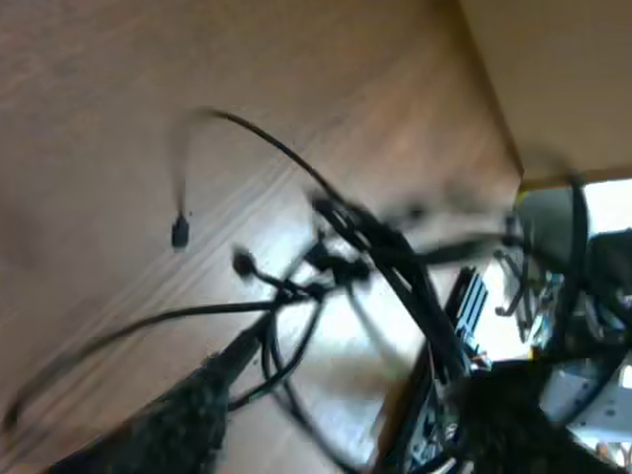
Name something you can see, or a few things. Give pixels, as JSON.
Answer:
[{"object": "cables", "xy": [368, 257]}]

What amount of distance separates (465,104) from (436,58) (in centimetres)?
10.1

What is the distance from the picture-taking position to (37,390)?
11.26 inches

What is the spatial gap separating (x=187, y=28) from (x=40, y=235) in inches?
8.18

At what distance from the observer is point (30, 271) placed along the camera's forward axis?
0.949 feet

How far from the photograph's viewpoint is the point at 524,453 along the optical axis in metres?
0.071

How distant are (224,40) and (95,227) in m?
0.205

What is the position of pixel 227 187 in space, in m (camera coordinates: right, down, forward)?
(-0.078, -0.044, 0.389)

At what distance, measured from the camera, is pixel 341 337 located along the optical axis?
0.469 metres

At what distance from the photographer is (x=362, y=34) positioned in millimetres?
535

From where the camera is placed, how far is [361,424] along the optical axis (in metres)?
0.479

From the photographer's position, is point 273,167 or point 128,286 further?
point 273,167

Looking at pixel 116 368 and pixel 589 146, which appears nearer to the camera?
pixel 116 368

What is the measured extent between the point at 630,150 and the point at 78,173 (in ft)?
2.798

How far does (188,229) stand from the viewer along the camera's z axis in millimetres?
362

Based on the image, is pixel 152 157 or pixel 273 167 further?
pixel 273 167

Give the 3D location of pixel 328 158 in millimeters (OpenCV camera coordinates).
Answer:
(15, -87, 478)

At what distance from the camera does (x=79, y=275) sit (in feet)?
1.007
